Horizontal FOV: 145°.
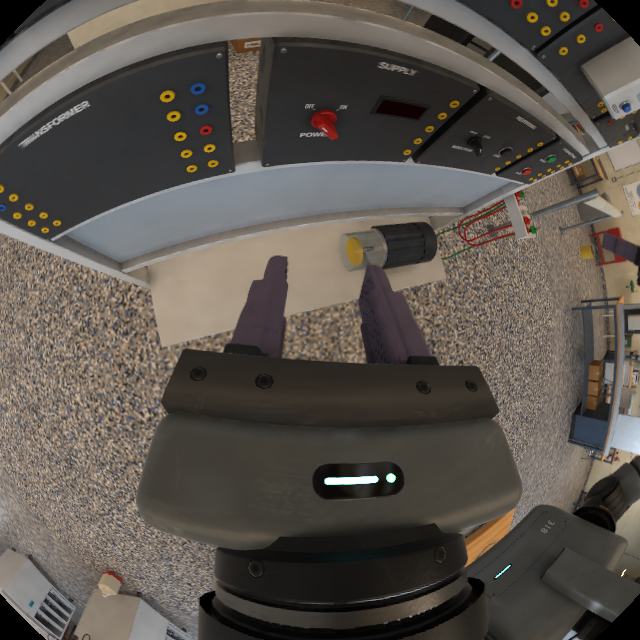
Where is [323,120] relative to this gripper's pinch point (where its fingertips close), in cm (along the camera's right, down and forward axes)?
(0.1, -20.1, 7.3)

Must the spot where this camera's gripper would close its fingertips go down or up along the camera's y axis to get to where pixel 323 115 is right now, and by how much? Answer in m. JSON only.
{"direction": "up", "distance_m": 0.215}

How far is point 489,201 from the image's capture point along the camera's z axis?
0.692m

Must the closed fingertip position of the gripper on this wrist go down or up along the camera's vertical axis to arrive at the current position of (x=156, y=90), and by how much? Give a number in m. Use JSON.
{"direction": "up", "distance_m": 0.183}

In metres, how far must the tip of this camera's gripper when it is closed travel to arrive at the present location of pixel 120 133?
0.270

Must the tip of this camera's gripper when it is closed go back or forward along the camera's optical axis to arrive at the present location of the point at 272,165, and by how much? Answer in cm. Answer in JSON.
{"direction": "forward", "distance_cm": 17.7}

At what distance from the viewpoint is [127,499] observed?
49.54 inches

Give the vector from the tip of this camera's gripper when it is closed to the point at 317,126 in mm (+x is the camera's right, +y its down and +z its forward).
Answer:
(-6, -196, 78)

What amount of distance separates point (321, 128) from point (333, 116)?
0.029m

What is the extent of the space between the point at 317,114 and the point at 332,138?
0.038 metres

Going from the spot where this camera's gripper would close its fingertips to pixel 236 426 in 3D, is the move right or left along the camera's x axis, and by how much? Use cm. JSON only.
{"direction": "left", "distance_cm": 2.1}

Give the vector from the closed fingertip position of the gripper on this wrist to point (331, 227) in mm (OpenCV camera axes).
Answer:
(41, -327, 768)

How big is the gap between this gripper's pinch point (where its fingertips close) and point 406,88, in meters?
0.268

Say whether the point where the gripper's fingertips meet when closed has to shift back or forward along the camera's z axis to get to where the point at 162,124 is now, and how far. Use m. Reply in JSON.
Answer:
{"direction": "forward", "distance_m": 0.021}

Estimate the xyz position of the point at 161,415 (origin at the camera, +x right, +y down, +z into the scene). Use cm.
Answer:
(-106.8, 64.4, 139.5)

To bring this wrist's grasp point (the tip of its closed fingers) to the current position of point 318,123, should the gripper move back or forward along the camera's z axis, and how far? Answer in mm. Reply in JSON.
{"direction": "forward", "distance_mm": 75}

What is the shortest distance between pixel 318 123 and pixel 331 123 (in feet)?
0.100

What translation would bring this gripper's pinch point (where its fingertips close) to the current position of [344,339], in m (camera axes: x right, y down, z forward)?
(0.162, 0.156, 1.551)

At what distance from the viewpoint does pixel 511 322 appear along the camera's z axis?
2149 millimetres

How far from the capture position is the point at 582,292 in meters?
2.822
